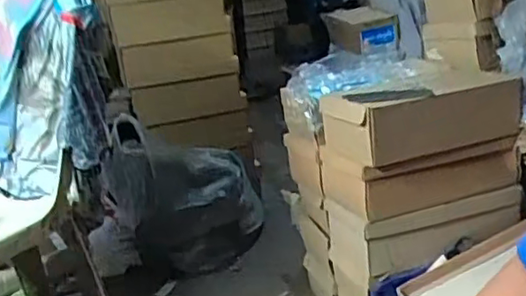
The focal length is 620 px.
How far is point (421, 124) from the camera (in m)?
1.079
